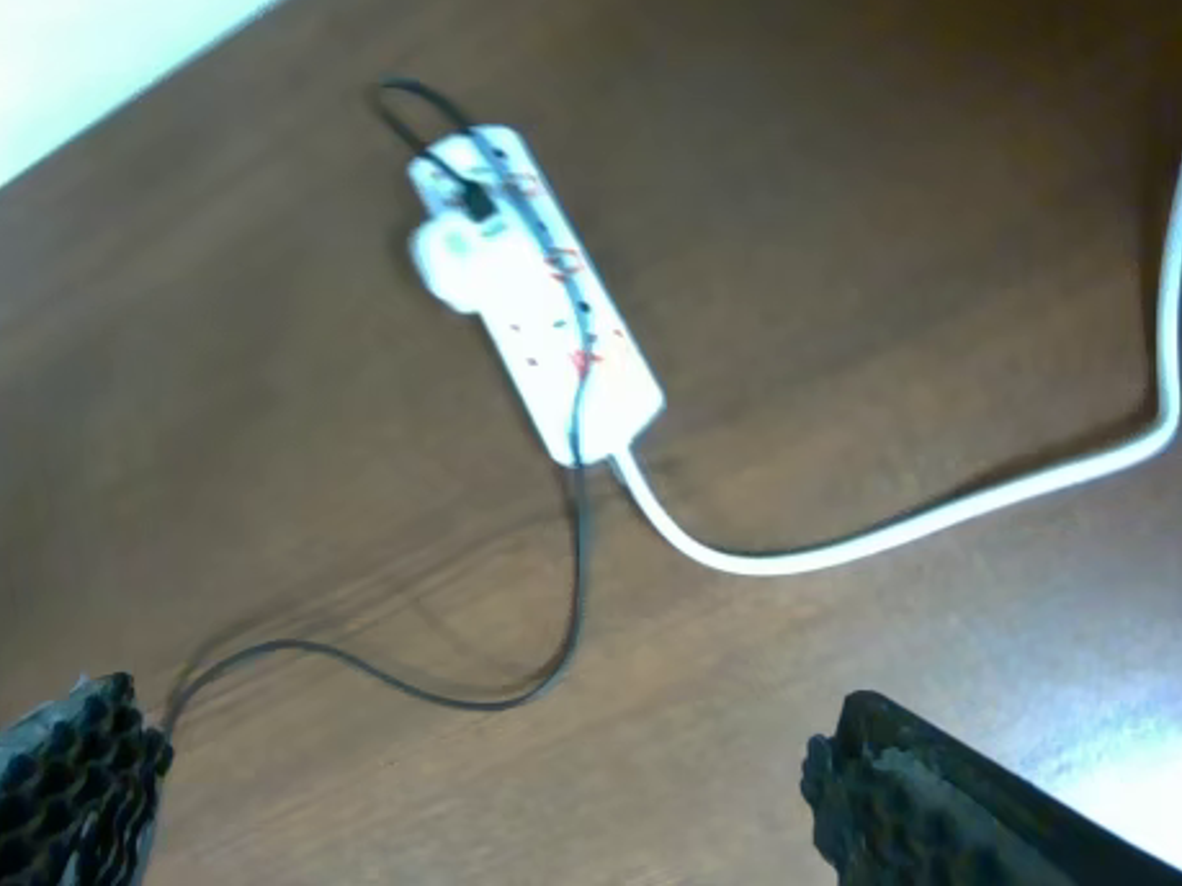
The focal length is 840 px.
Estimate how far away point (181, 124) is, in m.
0.59
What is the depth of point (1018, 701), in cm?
39.1
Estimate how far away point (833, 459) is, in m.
0.43
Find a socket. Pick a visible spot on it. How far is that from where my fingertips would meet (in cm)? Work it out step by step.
Where the fingertips would meet: at (492, 727), depth ≈ 9.5 cm
Socket: at (487, 269), depth ≈ 44.5 cm
Ahead = object depth - fingertip depth = 44.5 - 9.5 = 35.0 cm
Right of the fingertips ≈ -0.3 cm
Down from the fingertips ≈ -11.5 cm
Distance = sqrt(ahead^2 + right^2 + down^2) = sqrt(35.0^2 + (-0.3)^2 + (-11.5)^2) = 36.8 cm
